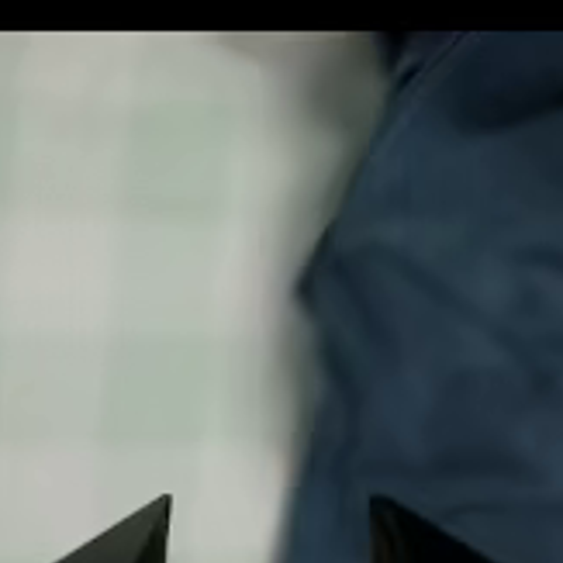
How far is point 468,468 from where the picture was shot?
33.5cm

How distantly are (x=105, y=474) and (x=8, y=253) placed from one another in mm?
95

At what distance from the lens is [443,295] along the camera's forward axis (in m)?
0.34

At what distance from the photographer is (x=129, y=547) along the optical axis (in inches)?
6.00

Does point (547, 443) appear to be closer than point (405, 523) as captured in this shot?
No

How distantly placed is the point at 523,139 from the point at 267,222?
0.390ft

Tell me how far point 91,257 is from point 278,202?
79 mm

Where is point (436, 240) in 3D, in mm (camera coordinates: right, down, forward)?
(66, -17, 344)

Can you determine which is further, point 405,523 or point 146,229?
point 146,229

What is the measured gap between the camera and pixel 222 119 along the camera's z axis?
1.068ft

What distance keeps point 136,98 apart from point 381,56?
0.340 ft

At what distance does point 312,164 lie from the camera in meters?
0.33

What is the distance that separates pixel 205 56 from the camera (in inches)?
12.76

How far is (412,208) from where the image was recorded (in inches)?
13.52

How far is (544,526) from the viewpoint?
338mm

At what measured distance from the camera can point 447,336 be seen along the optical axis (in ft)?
1.12

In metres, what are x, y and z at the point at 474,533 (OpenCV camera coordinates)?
(0.082, 0.107, 0.330)

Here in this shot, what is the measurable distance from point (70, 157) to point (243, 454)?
137 millimetres

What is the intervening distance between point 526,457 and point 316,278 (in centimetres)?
12.0

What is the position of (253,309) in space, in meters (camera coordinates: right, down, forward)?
(-0.011, 0.011, 0.325)
